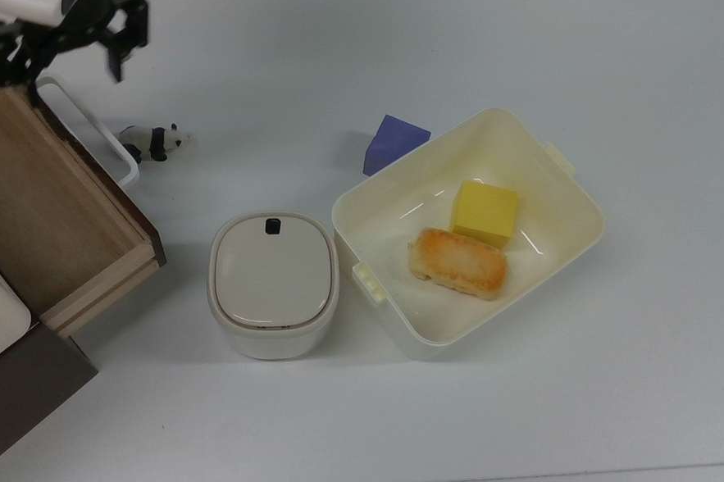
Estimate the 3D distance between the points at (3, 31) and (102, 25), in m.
0.08
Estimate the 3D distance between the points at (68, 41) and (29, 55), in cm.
3.6
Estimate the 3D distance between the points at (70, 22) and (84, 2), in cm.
2.3
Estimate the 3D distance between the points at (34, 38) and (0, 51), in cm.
3.0
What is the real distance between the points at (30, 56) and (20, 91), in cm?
4.2
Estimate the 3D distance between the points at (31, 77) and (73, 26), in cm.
8.8
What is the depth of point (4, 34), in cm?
59.8
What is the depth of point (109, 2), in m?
0.60
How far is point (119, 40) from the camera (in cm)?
67.3
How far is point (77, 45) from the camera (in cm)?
64.6
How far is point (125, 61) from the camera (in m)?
0.71
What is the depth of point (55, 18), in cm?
50.7
